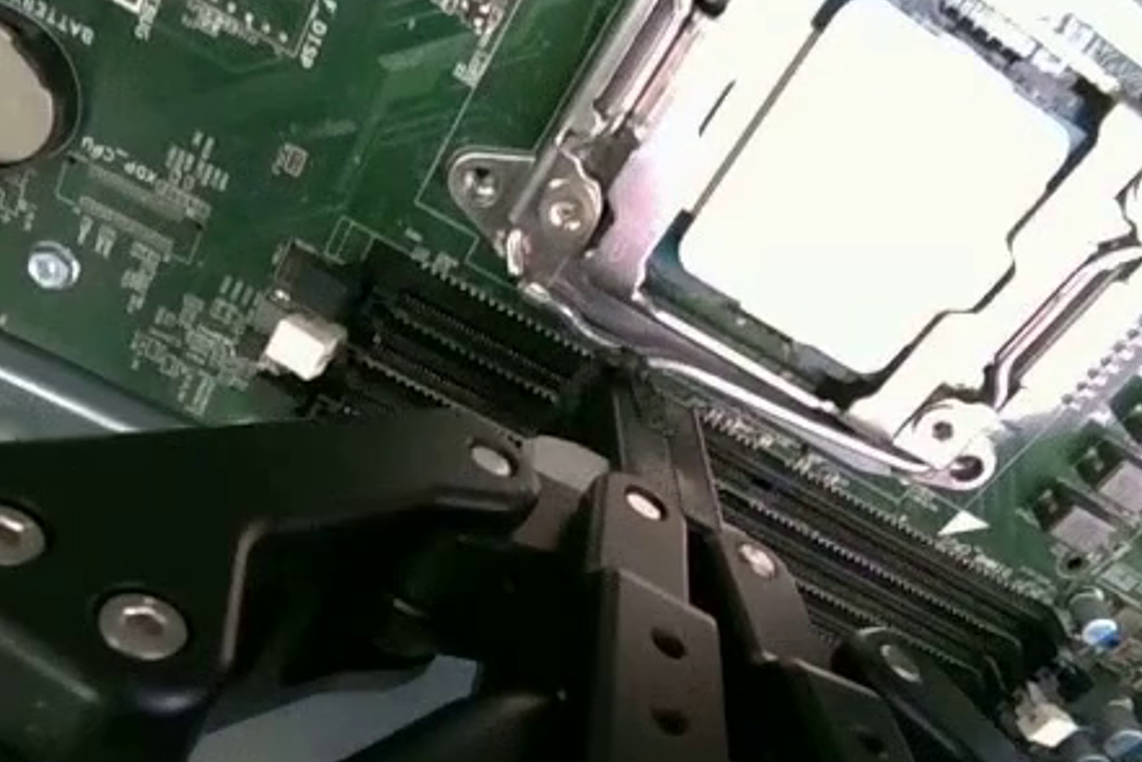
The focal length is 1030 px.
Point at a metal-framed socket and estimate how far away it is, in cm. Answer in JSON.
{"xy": [599, 149], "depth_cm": 14.4}
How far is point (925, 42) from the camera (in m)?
0.131
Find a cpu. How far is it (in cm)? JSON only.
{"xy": [871, 185], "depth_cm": 14.2}
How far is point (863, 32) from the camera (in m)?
0.131
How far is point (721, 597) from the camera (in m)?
0.119
